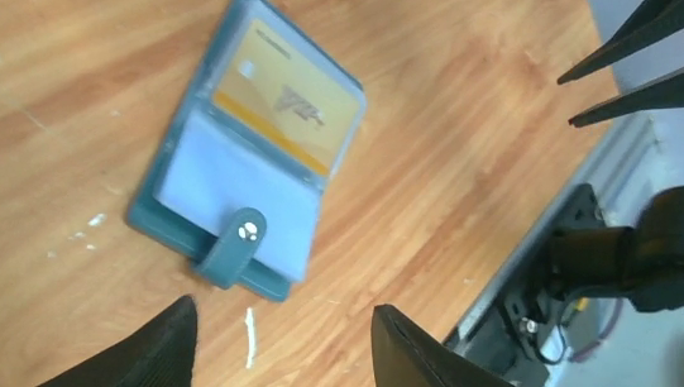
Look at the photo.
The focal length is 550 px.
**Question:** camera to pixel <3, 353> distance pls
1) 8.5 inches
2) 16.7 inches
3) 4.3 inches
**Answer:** 1

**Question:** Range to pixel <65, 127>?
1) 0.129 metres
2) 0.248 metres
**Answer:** 2

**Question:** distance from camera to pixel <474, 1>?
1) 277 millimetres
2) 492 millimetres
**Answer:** 2

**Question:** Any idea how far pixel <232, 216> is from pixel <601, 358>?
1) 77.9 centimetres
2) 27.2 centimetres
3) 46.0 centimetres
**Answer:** 3

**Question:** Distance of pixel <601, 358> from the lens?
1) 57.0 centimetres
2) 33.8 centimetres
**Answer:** 1

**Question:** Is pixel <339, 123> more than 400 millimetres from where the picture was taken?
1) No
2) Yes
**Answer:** 1

